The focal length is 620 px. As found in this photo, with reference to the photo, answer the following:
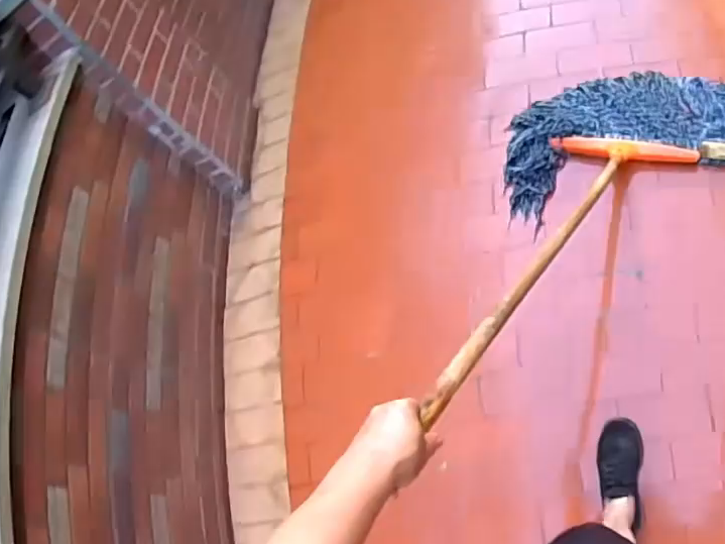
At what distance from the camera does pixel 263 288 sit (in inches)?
68.61

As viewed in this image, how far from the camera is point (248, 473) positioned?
1550 millimetres

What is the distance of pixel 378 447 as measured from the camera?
501 mm

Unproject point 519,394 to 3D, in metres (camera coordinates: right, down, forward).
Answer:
(0.337, 0.265, 1.290)

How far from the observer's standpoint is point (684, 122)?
4.440 ft

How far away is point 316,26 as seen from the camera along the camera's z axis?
208.2 cm

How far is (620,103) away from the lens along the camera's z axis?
1442mm

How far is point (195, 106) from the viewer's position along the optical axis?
1704 millimetres

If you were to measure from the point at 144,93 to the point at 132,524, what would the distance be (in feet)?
3.231

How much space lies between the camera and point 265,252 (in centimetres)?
178.8

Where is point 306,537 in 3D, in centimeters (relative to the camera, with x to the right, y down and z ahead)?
(-4.8, 17.4, 40.1)

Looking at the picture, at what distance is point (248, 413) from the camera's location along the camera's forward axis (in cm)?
162.1

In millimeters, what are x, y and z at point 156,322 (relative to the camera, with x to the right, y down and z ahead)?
(-529, 95, 1508)
